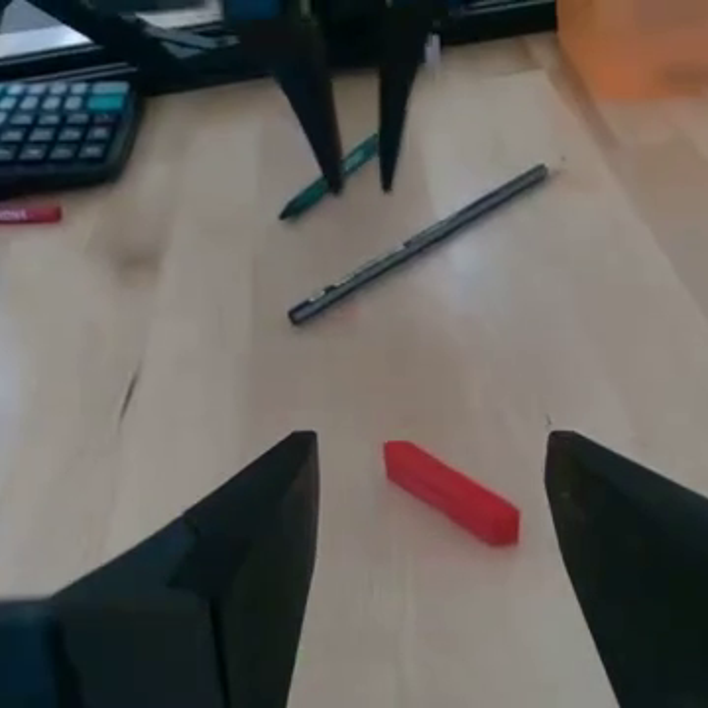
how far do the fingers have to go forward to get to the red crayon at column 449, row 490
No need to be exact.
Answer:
0.08 m.
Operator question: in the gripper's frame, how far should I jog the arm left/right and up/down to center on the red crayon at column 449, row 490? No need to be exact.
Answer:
Right 0.01 m / down 0.06 m.
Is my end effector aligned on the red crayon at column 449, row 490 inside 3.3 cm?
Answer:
No.
